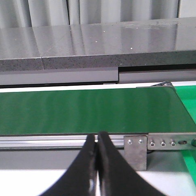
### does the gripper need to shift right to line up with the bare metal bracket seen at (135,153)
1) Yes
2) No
1

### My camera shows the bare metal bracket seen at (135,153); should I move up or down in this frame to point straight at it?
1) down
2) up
1

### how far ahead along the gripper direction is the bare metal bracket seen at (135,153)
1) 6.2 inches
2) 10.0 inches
1

